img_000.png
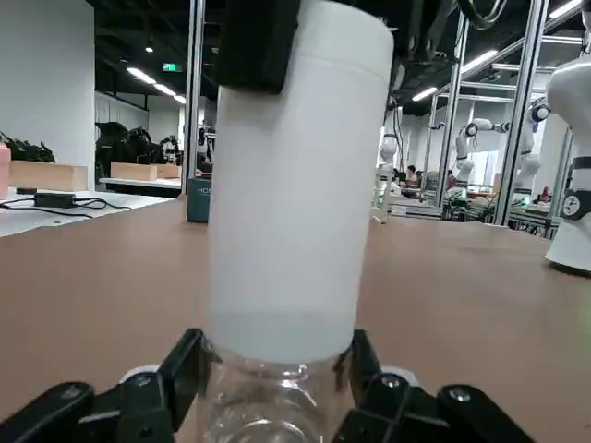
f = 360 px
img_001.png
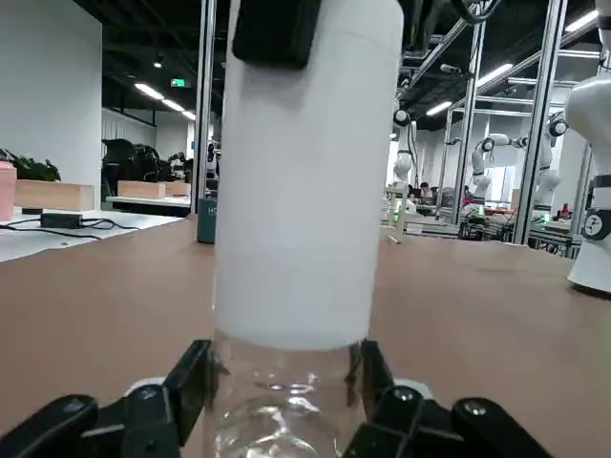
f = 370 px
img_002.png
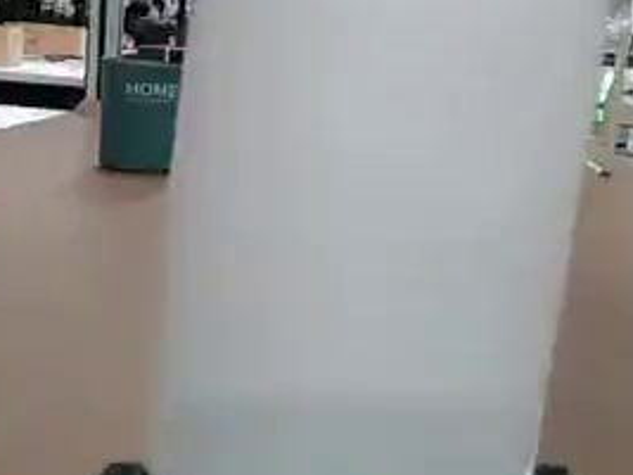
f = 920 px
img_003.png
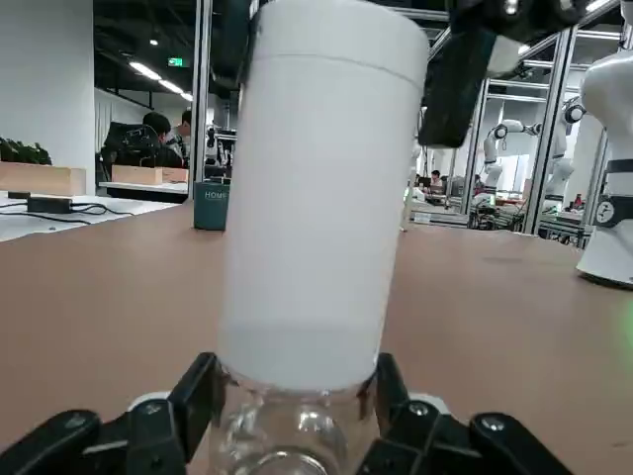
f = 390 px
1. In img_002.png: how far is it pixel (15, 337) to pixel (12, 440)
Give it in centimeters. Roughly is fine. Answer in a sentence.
The vector from pixel (15, 337) to pixel (12, 440) has a length of 10 cm.
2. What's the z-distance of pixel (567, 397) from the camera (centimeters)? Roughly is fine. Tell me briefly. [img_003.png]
The z-distance from the camera to pixel (567, 397) is 27 cm.
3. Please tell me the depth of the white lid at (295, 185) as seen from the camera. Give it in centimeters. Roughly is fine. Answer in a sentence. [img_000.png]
The white lid at (295, 185) lies at roughly 11 cm from the camera.
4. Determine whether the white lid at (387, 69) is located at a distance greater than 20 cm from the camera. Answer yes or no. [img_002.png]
No.
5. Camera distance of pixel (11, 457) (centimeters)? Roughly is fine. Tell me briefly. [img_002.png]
The photo places pixel (11, 457) at a depth of 30 cm.
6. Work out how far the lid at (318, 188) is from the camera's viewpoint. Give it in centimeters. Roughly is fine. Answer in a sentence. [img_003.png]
The distance from the camera to the lid at (318, 188) is 11 cm.
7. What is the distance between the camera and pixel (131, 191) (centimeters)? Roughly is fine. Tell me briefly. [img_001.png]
Judging by eye, pixel (131, 191) is 223 cm from the camera.
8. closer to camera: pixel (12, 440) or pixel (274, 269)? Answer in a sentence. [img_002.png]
Between pixel (12, 440) and pixel (274, 269), the one more in the foreground is pixel (274, 269).
